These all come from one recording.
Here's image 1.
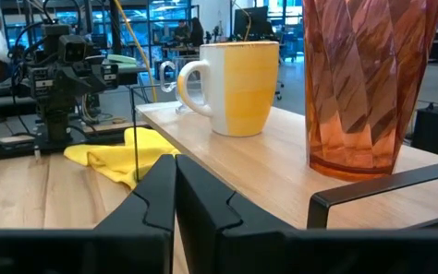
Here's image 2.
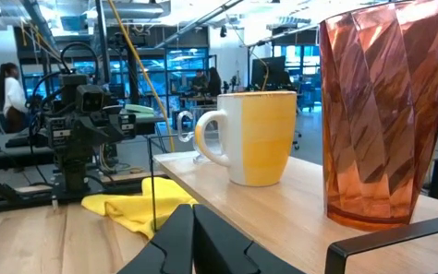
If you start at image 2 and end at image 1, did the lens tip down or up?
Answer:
down
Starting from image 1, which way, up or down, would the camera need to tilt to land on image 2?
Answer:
up
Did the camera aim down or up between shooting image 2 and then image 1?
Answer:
down
